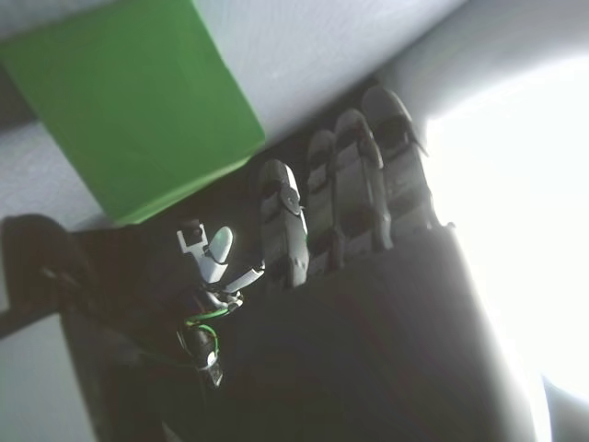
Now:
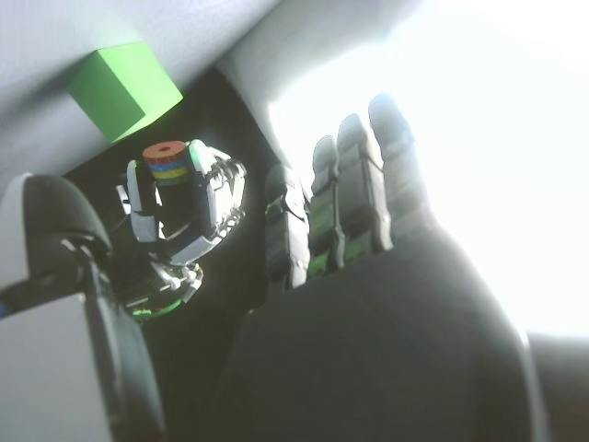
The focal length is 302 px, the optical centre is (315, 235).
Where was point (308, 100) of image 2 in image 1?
[479, 115]
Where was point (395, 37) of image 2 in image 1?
out of view
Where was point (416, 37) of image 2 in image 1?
out of view
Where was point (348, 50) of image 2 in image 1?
[550, 55]
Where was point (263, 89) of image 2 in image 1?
[424, 101]
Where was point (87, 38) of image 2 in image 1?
[268, 55]
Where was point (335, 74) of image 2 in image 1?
[524, 84]
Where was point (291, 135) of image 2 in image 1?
[446, 153]
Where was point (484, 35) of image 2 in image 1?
out of view
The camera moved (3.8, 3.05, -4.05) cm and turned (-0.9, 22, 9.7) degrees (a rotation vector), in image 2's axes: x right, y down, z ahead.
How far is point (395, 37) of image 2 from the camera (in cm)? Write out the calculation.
Match in image 1: out of view, so can't triangulate
Depth ≈ 42.7 cm
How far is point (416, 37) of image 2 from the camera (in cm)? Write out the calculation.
Match in image 1: out of view, so can't triangulate
Depth ≈ 41.6 cm
